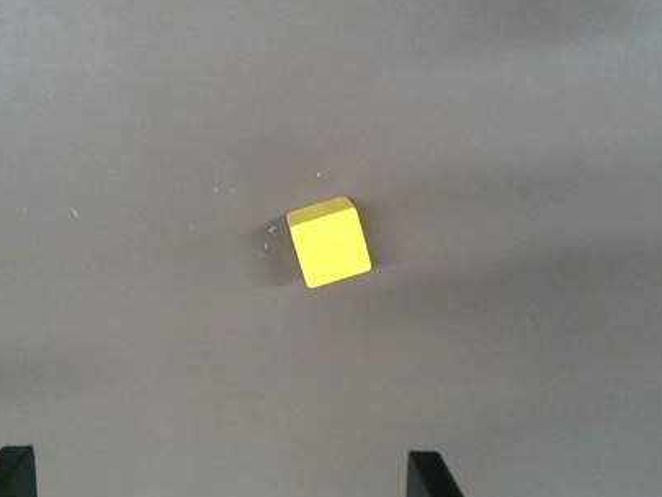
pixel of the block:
<329, 244>
